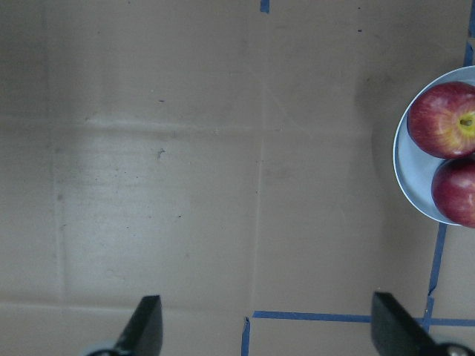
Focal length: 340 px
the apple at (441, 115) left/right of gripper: right
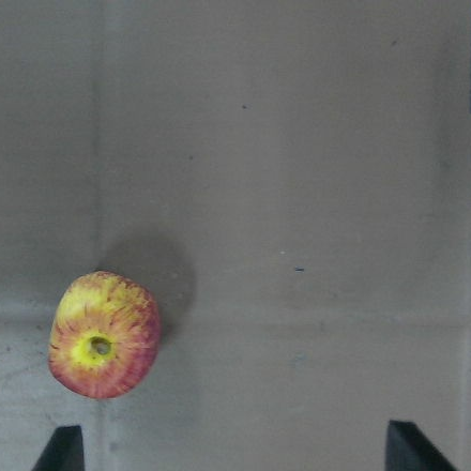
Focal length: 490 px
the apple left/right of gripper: left
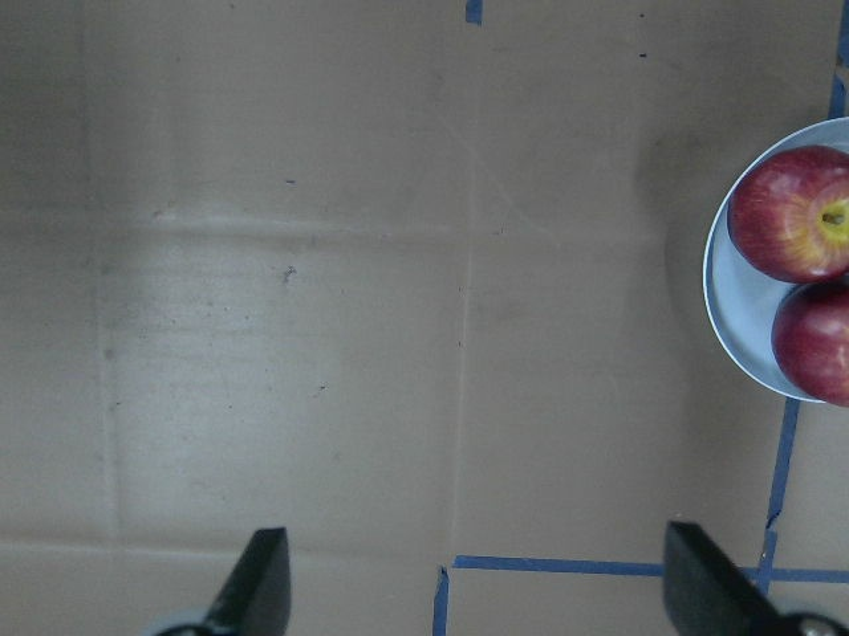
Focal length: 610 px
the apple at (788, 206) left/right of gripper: right
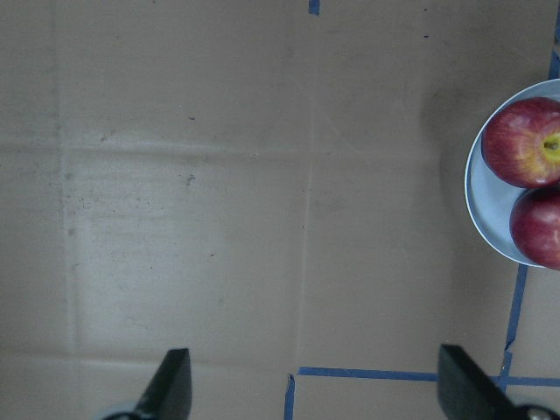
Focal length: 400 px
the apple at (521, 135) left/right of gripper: right
